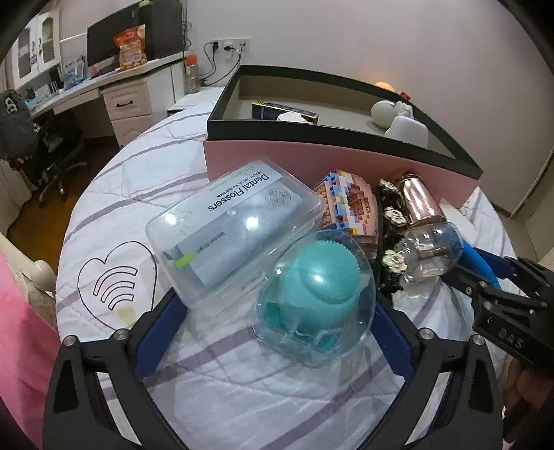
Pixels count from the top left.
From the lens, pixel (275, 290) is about 3.8 inches away.
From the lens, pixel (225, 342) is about 3.7 inches away.
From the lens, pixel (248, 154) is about 5.2 inches away.
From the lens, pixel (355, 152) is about 5.2 inches away.
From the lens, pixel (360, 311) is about 3.7 inches away.
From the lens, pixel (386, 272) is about 4.0 inches away.
